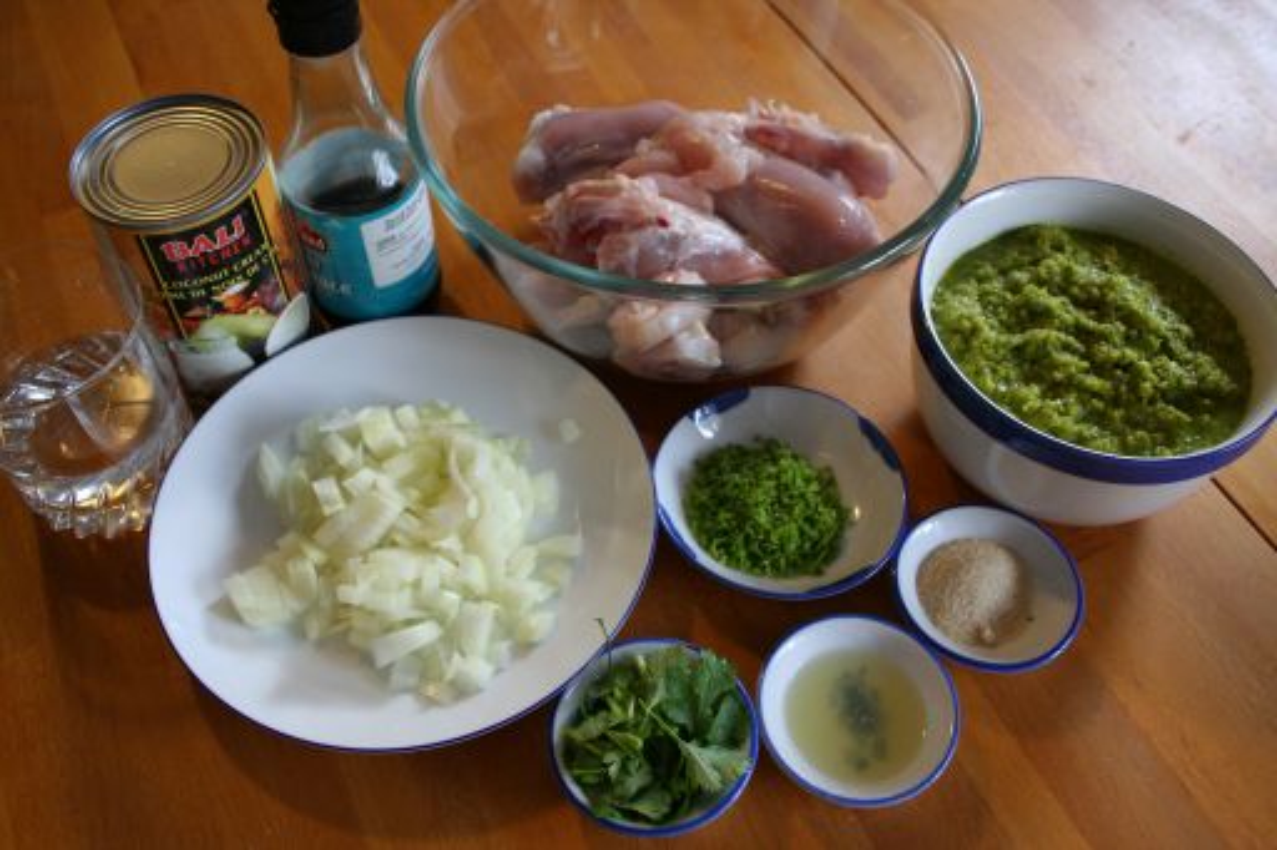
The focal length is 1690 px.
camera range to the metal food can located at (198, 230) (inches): 25.6
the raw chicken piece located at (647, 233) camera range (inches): 27.4
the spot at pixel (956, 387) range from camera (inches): 26.4
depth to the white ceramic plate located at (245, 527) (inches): 27.0
